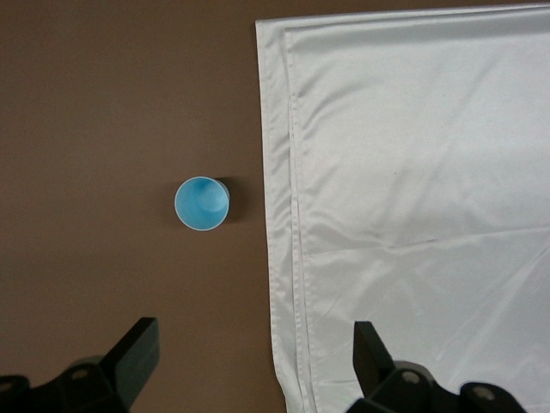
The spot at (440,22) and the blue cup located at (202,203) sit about 18 inches from each other.
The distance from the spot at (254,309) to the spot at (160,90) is 15 inches.
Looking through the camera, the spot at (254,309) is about 23 inches away.
